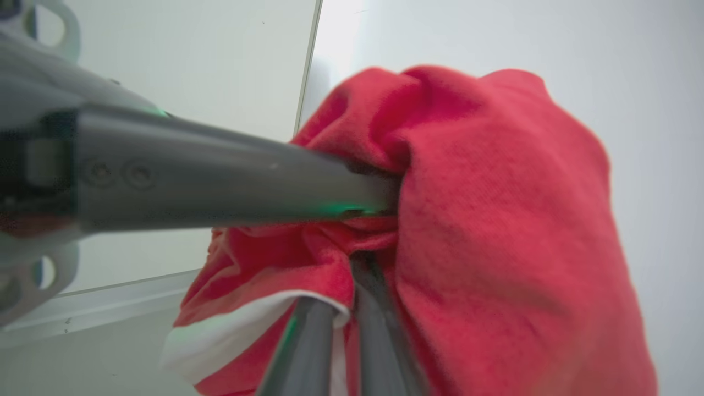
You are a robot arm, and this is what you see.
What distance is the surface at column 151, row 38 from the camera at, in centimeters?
~43.0 cm
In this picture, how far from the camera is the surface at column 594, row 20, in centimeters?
~36.6 cm
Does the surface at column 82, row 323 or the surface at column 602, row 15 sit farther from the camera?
the surface at column 82, row 323
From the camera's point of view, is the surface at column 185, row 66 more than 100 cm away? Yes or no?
no
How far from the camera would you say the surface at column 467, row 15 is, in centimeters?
~51.3 cm
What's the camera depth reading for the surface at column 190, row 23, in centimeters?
~45.7 cm
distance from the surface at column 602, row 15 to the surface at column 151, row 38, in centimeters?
~70.1 cm
